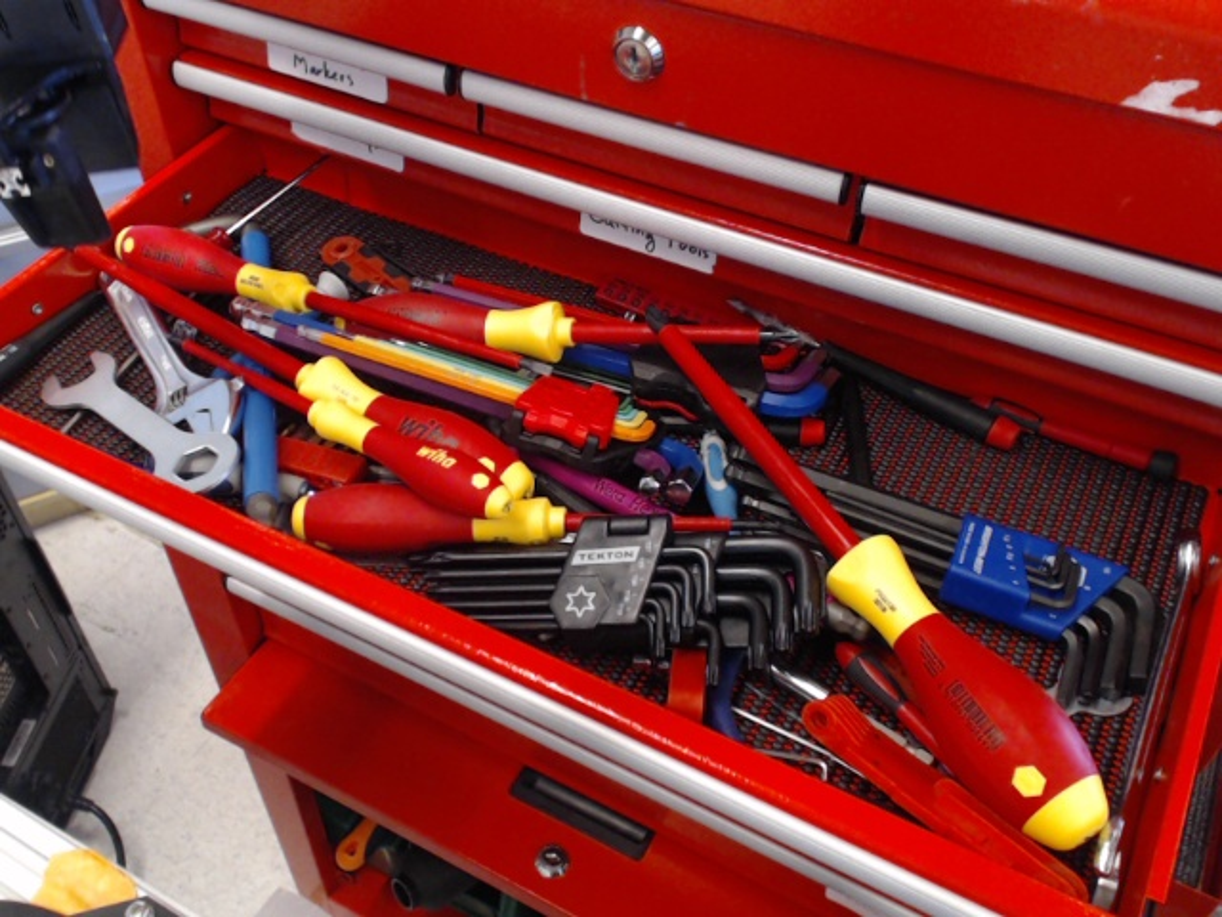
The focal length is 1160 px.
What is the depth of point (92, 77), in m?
0.439
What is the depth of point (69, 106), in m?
0.422
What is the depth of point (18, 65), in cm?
38.8
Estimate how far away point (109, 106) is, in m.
0.448
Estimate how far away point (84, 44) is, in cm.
39.0
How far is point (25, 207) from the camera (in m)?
0.405
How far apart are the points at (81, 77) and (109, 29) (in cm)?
5.8
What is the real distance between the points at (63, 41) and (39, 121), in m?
0.029
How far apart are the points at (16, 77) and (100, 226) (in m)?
0.055
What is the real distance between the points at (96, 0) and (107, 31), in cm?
1.0
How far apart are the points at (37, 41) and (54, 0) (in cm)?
1.6
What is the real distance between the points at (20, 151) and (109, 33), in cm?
5.0
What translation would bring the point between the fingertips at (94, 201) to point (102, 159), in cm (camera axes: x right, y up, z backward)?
-0.5, 2.1, -1.7
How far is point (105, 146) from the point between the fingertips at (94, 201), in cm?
2.9
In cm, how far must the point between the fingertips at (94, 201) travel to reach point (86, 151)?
2.9
